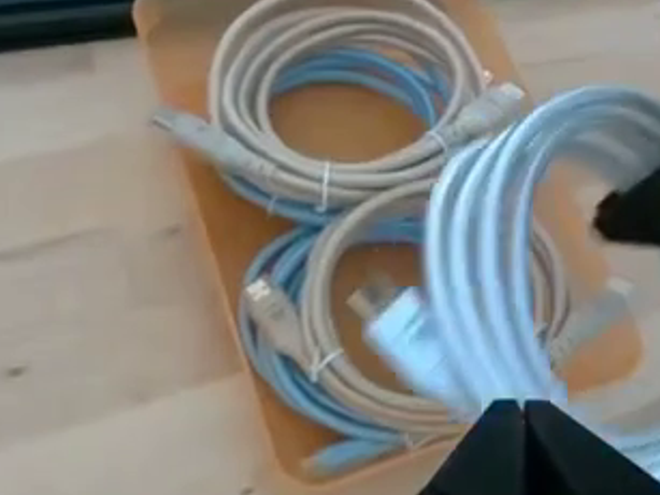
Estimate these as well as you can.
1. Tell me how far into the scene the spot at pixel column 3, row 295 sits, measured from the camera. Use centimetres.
36.2 cm
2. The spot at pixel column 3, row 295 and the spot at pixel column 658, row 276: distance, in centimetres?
36.7 cm
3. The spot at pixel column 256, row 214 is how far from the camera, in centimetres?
38.9 cm
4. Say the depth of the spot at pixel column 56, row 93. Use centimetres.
41.1 cm
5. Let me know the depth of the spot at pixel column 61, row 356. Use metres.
0.353 m
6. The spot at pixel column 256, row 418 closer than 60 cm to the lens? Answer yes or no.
yes
